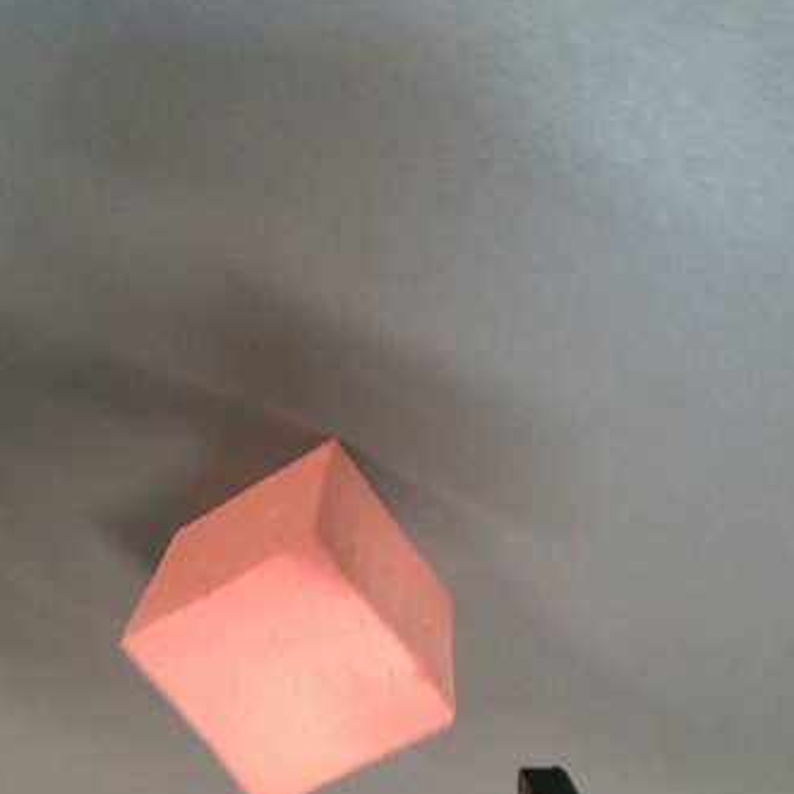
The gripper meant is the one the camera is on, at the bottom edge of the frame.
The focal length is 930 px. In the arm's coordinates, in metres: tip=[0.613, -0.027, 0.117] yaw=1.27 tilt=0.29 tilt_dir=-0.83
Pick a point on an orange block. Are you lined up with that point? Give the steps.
Orange block: at (289, 624)
Spot straight below the gripper: (290, 637)
Error right in the image ~ 0.000 m
Error up in the image ~ 0.003 m
Image right, in the arm's axes = (cos(yaw), sin(yaw)) = (cos(1.27), sin(1.27)) = (0.296, 0.955)
Image up, in the arm's axes = (-sin(yaw), cos(yaw)) = (-0.955, 0.296)
Move = error right * image right + error up * image up = 0.000 * (0.296, 0.955) + 0.003 * (-0.955, 0.296) = (-0.003, 0.001) m
New position = tip + move = (0.613, -0.027) + (-0.003, 0.001) = (0.610, -0.026) m
Length of the move = sqrt((-0.003)**2 + 0.001**2) = 0.003 m
Lined up (within 0.02 m)? 0.003 < 0.02, so yes
